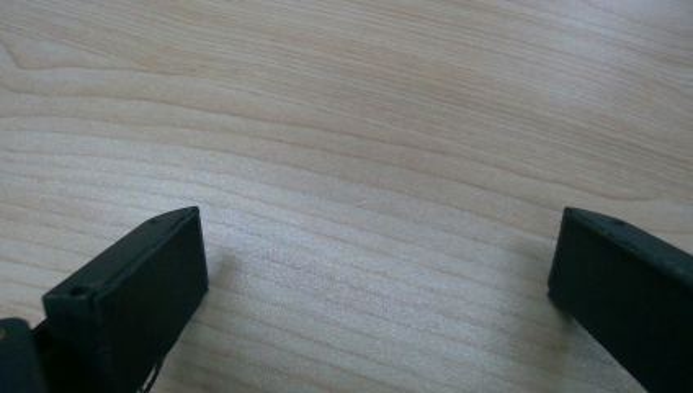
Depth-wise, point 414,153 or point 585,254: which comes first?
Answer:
Point 585,254.
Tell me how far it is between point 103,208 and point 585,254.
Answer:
128 mm.
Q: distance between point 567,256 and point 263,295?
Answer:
74 mm.
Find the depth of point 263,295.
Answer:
95 mm.
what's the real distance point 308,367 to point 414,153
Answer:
70 mm.
